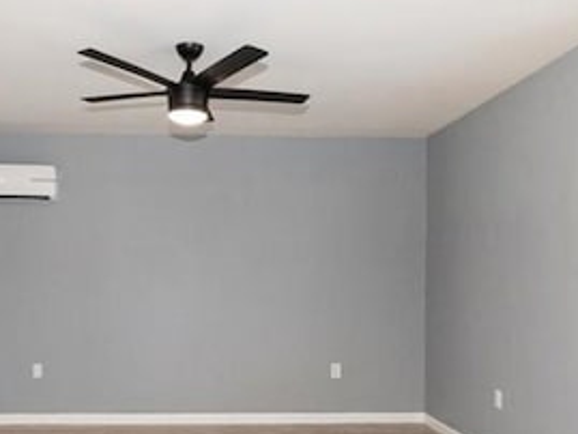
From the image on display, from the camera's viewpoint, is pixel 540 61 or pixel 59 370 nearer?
pixel 540 61

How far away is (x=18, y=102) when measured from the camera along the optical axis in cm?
487

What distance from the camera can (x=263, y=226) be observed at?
6.10m

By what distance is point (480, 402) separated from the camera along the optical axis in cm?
503

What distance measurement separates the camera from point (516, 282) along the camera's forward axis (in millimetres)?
4548

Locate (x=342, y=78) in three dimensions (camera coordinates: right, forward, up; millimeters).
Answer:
(313, 4492, 835)

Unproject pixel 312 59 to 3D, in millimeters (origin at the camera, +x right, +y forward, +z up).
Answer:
(117, 4080, 868)

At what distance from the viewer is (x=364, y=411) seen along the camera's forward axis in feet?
19.9

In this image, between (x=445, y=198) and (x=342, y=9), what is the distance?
2827 millimetres

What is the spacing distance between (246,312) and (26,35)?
3.16m

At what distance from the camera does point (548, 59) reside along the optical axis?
416 cm

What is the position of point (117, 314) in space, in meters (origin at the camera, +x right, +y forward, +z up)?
(-1.47, 5.87, -0.84)

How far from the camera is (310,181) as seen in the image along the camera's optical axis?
6201mm

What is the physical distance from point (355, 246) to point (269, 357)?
1220 mm

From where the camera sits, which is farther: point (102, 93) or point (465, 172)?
point (465, 172)

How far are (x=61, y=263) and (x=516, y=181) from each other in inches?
142

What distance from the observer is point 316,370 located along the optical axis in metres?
6.06

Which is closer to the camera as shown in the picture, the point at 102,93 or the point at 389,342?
the point at 102,93

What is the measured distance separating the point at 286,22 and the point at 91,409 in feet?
12.4

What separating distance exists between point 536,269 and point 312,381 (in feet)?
7.92

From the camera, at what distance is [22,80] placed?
171 inches
